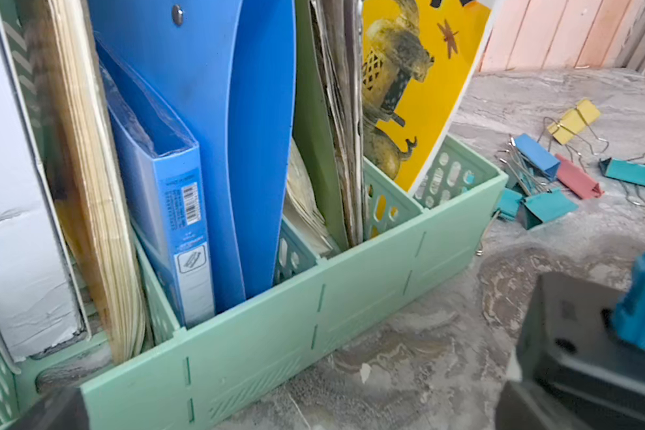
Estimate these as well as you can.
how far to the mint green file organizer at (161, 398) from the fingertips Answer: 13.7cm
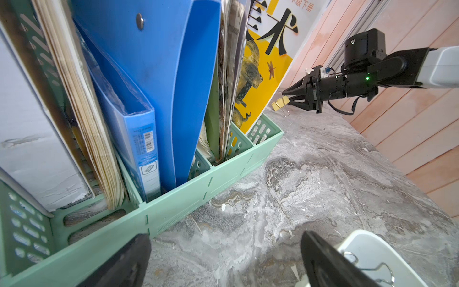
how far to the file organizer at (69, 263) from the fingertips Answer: 12.1cm
